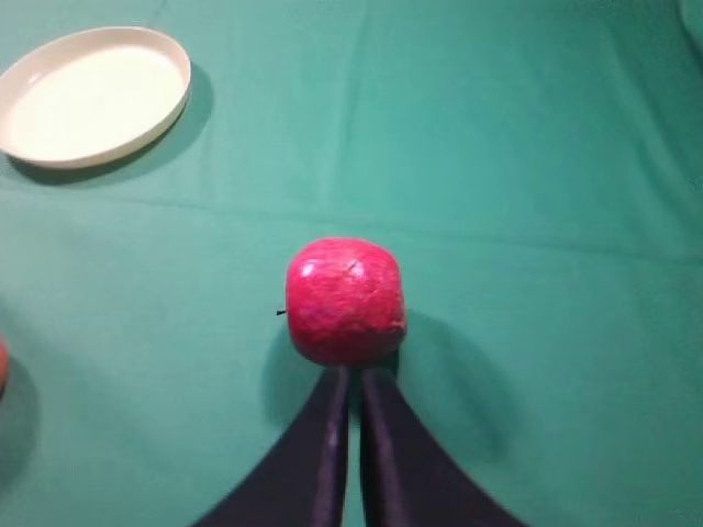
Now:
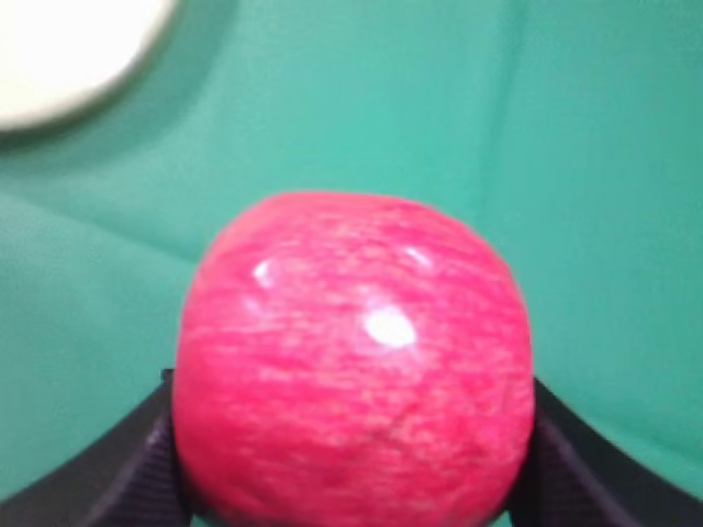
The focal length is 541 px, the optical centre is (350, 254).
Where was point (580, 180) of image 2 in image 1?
[389, 140]
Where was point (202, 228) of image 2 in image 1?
[192, 191]
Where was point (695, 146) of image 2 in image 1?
[442, 118]
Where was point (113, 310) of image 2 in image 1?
[143, 237]
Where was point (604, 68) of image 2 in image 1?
[392, 94]
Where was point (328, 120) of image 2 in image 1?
[256, 134]
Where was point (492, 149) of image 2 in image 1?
[343, 134]
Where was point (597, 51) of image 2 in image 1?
[387, 88]
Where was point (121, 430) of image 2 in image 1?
on the gripper
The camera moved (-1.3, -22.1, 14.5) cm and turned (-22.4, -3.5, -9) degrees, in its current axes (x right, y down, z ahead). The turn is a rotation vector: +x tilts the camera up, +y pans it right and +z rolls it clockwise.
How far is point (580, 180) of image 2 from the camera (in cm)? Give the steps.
In image 1: (389, 140)
Lens distortion: small
With the camera's turn undone = (389, 140) rotated by (22.4, 3.5, 9) degrees = (473, -103)
Parallax in y = -103 - 180 = -283 px
Pixels from centre = -103 - 254 = -357 px
Depth = (focal length * move down - pixels from centre * move ahead) / parallax = (541 * (-22.1) - (-357) * 14.5) / (-283) = (-11956.1 - (-5176.5)) / (-283) = -6779.6 / (-283) = 24.0 cm
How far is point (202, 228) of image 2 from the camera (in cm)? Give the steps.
In image 1: (192, 191)
Lens distortion: small
With the camera's turn undone = (192, 191) rotated by (22.4, 3.5, 9) degrees = (239, -69)
Parallax in y = -69 - 228 = -297 px
Pixels from centre = -69 - 254 = -323 px
Depth = (focal length * move down - pixels from centre * move ahead) / parallax = (541 * (-22.1) - (-323) * 14.5) / (-297) = (-11956.1 - (-4683.5)) / (-297) = -7272.6 / (-297) = 24.5 cm
